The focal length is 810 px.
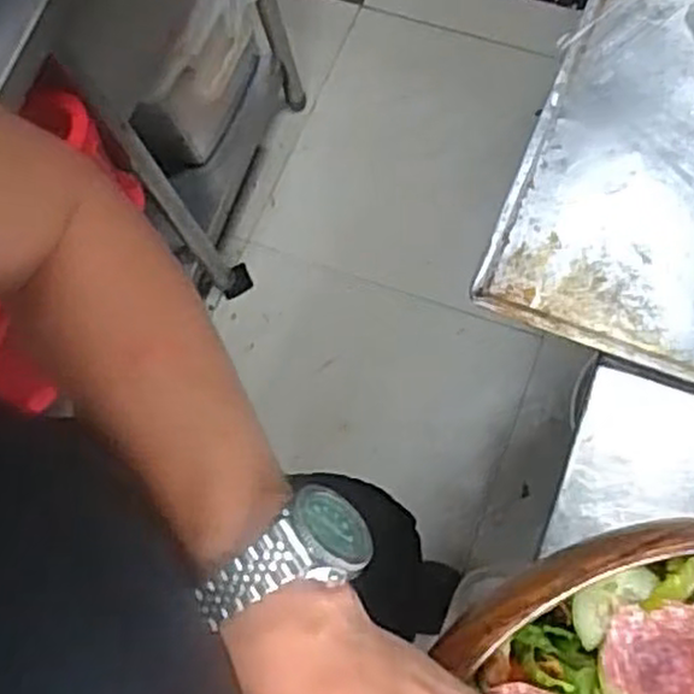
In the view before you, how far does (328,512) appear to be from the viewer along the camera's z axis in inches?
14.04

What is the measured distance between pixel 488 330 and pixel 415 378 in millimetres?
167

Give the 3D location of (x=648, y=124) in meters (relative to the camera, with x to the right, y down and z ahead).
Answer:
(0.233, -0.170, 0.593)

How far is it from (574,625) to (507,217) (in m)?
0.300

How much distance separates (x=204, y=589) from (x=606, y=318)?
337 millimetres

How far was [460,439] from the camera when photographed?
1482 mm

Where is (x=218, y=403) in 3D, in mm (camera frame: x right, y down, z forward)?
(-54, 24, 368)

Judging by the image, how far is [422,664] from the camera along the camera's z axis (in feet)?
1.124

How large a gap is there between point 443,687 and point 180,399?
6.44 inches

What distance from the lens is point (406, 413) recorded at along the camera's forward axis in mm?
1528

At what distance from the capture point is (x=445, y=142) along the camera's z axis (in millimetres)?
1680

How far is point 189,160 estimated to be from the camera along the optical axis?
1.514 meters

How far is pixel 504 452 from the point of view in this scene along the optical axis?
144.1 cm

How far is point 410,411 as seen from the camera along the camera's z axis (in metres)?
1.527

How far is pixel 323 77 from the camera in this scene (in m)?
1.756

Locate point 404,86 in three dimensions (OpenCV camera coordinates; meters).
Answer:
(0.132, -0.558, 1.718)
